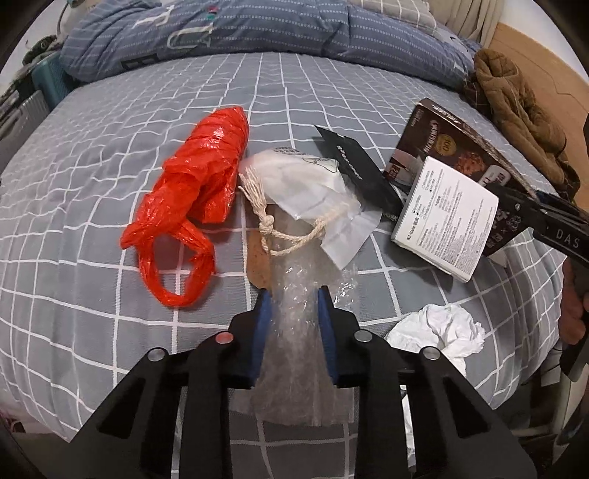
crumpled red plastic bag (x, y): (195, 192)
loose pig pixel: no loose pig in this image
